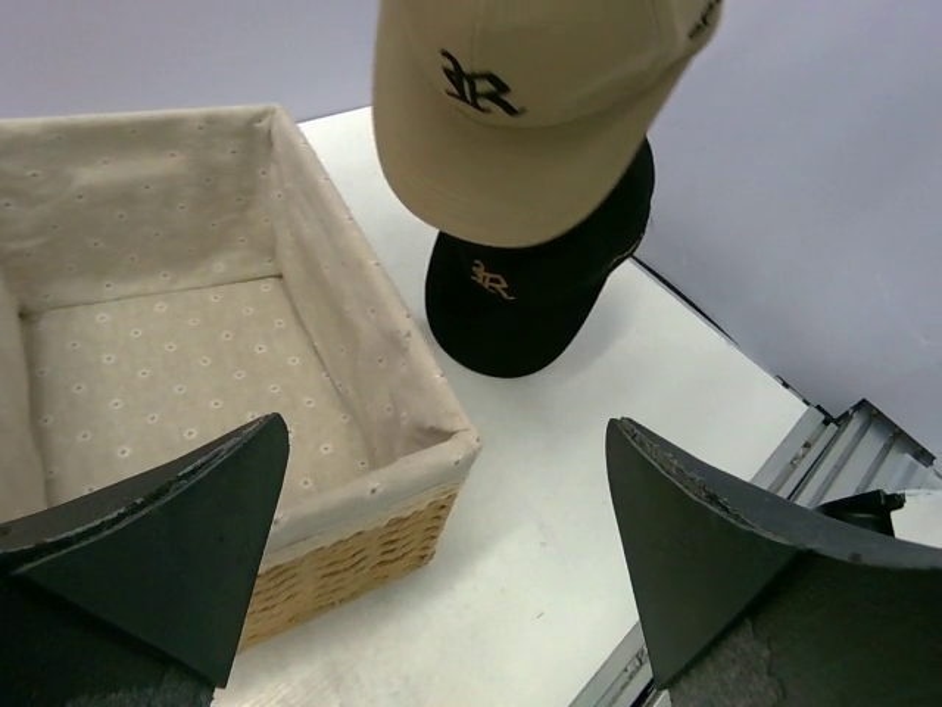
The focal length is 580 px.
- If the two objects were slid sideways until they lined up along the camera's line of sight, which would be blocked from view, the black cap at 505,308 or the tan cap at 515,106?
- The black cap
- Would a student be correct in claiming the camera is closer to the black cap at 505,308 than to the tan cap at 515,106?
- No
